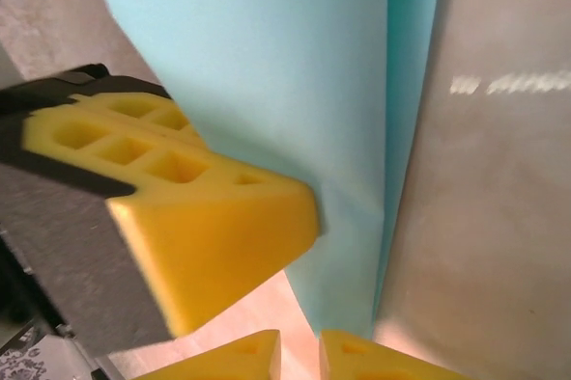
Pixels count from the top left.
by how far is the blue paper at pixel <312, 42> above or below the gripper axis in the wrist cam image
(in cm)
7 cm up
